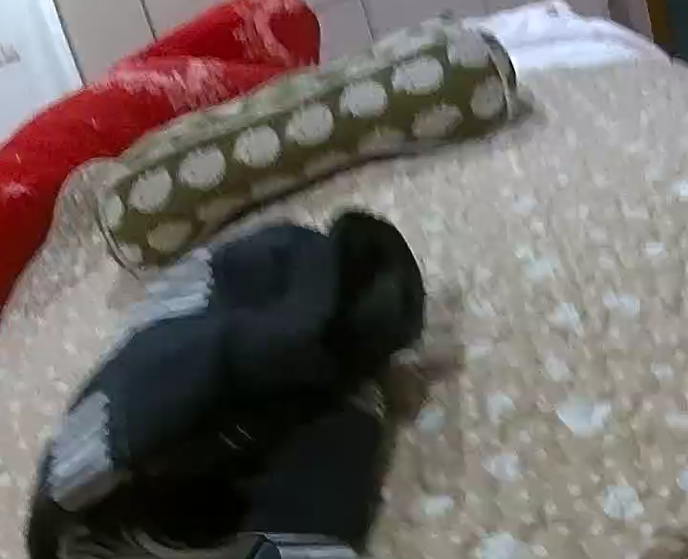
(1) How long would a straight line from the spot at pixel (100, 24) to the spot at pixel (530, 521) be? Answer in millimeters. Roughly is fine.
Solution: roughly 2692mm
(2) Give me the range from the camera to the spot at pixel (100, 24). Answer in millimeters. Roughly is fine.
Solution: roughly 2260mm
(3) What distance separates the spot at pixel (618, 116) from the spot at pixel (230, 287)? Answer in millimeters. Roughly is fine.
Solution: roughly 341mm
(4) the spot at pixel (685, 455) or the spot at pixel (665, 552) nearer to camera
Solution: the spot at pixel (665, 552)
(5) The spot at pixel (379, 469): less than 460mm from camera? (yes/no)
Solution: yes
